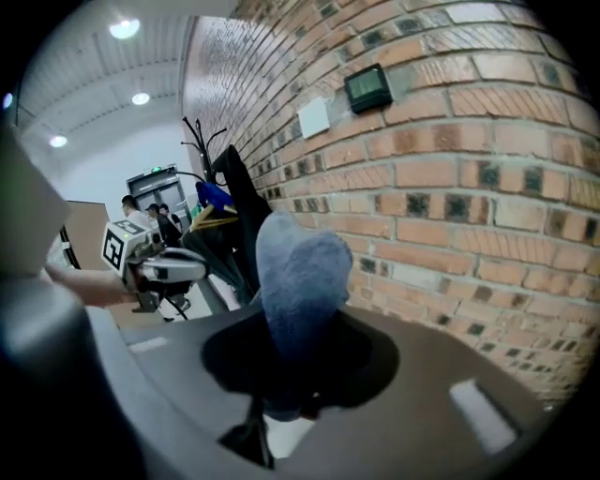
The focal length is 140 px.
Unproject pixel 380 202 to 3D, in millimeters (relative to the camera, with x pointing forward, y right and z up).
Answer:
(290, 180, 77)

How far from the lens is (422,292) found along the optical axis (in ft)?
0.91

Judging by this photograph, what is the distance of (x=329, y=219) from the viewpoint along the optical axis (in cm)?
42.8

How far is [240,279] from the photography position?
0.81 metres

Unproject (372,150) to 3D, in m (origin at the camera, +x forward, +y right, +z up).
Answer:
(0.252, 0.152, 0.180)

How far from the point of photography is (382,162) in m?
0.25

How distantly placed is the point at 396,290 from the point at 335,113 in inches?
18.95

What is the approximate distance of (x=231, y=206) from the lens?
0.68m

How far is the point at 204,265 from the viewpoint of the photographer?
202 millimetres

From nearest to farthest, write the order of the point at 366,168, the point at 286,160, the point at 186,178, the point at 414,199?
the point at 414,199 < the point at 366,168 < the point at 286,160 < the point at 186,178

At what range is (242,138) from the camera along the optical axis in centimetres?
62.2

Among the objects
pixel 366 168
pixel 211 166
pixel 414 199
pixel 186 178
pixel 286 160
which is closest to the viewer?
pixel 414 199

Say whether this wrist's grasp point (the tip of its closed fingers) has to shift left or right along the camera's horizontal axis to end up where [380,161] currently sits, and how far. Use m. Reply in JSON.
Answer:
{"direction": "right", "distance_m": 0.173}

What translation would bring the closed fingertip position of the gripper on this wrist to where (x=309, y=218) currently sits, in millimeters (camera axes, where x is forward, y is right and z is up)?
(386, 41, 114)

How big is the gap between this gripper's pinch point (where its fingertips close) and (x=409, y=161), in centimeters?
30.6

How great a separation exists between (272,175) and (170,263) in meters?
0.49

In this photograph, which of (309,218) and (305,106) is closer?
(305,106)

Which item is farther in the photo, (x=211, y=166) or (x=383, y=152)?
(x=211, y=166)

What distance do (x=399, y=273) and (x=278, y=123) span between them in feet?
1.92

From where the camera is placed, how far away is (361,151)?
270mm

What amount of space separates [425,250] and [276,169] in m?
0.54

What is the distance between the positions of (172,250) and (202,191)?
463 millimetres

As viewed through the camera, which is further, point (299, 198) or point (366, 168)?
point (299, 198)

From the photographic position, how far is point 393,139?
0.695 ft

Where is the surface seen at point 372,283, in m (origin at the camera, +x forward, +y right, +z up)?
(0.395, 0.222, -0.145)

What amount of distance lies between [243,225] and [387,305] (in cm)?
63.0

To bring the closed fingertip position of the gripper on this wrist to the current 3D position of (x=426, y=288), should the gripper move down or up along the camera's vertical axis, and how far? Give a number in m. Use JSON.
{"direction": "down", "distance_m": 0.074}
